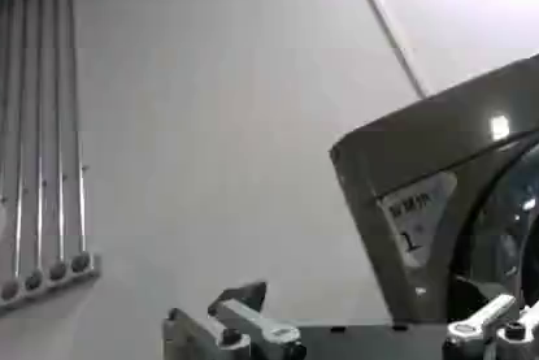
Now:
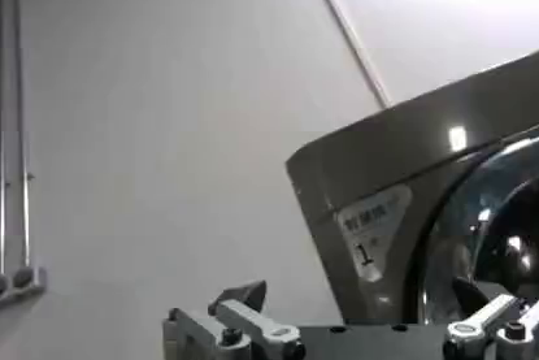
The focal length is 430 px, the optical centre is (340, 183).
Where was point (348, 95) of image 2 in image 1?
[388, 86]
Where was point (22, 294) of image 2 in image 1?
[80, 278]
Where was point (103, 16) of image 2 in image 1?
[149, 14]
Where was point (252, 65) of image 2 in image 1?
[292, 58]
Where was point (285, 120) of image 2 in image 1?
[324, 112]
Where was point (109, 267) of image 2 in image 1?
[158, 254]
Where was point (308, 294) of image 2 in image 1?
[348, 284]
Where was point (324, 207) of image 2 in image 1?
[367, 194]
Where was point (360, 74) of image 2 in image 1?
[399, 65]
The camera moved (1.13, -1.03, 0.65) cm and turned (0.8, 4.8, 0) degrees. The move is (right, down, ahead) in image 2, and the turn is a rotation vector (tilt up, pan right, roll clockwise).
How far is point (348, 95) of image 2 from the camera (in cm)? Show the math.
Match in image 1: (388, 86)
Lens distortion: small
Corrected for the turn = (388, 86) rotated by (-0.8, -4.8, 0) degrees = (352, 93)
Shift in x = 352 - 348 = 4 px, too small to triangulate
Depth by eye ≈ 167.8 cm
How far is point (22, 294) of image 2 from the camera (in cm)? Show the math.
Match in image 1: (80, 278)
Lens distortion: small
Corrected for the turn = (80, 278) rotated by (-0.8, -4.8, 0) degrees = (27, 290)
Shift in x = 27 - 22 = 5 px, too small to triangulate
Depth by eye ≈ 136.3 cm
